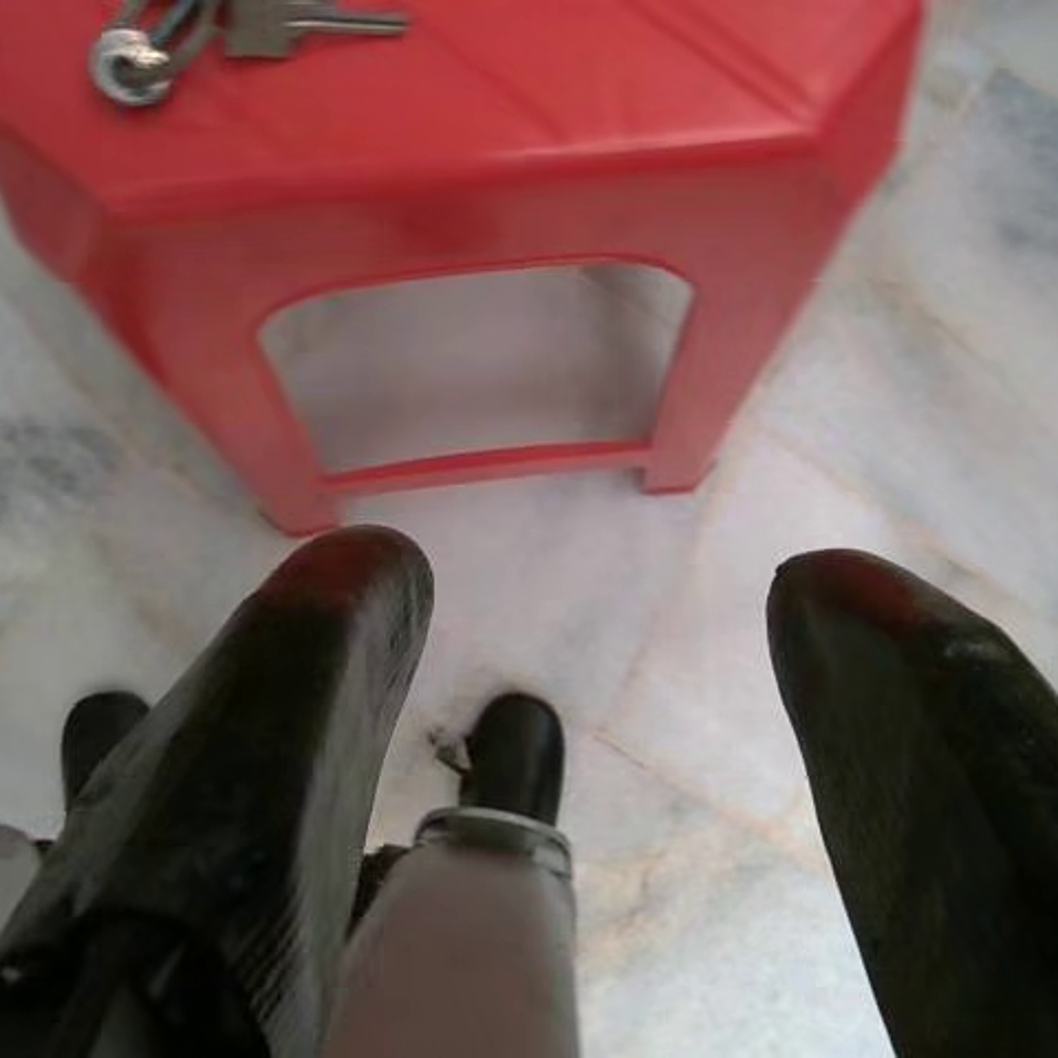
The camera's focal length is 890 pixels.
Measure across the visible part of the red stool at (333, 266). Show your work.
Real size ≈ 25.2 cm
Endpoints: (49, 266), (821, 266)
Size in the image = 821 − 49 = 772 px
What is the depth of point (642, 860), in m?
0.618
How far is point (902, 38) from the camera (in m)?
0.236
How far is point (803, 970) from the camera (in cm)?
61.4
